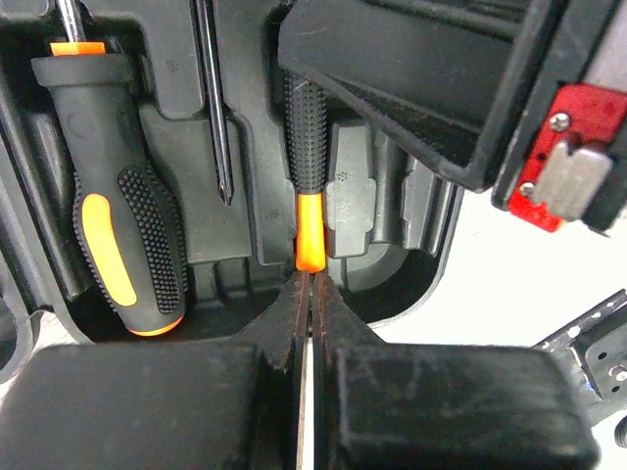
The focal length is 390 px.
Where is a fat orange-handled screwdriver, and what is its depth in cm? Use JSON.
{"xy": [306, 105], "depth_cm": 12.0}
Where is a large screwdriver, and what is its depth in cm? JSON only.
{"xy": [127, 224], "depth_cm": 11.7}
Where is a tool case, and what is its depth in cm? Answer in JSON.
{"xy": [390, 211], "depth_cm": 14.9}
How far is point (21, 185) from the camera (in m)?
0.108
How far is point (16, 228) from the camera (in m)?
0.114
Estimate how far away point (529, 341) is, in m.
0.232
